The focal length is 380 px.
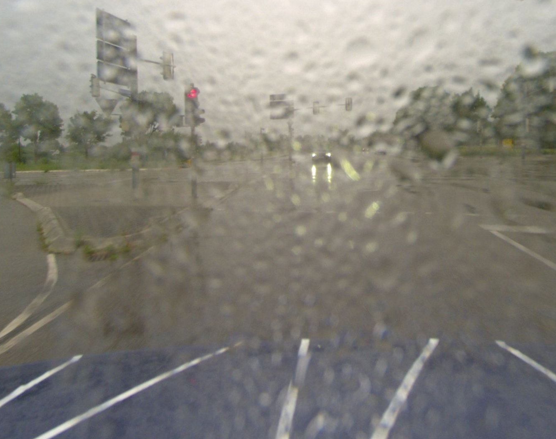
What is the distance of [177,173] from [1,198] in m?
10.7

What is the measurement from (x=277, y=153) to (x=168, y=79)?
178ft

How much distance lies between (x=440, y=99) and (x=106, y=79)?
55034mm

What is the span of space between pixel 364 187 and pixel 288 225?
6.98m

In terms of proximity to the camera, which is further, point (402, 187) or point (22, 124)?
point (22, 124)

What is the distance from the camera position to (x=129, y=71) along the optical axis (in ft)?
48.1

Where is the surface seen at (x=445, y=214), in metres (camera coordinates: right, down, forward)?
(3.91, -0.14, 8.68)

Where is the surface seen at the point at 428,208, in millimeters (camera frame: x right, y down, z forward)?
(3752, -289, 9268)

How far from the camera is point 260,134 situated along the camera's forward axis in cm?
3623

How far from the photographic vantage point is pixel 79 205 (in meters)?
12.2

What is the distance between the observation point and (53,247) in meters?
6.75

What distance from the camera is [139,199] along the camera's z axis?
42.5 feet

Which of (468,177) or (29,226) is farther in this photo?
(468,177)

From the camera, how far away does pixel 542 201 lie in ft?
32.8

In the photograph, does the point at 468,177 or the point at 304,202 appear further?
the point at 468,177

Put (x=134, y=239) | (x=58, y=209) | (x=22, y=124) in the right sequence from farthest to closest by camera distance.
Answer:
(x=22, y=124) > (x=58, y=209) > (x=134, y=239)

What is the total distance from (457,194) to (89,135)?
49.8m

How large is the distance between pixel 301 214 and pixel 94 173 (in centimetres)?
2333

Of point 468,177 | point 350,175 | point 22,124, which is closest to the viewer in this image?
point 468,177

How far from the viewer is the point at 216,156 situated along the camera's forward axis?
53705mm

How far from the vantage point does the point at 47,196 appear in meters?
14.6

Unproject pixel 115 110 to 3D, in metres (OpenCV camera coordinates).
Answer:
(-6.22, -4.24, 14.59)

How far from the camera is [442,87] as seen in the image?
58.0m
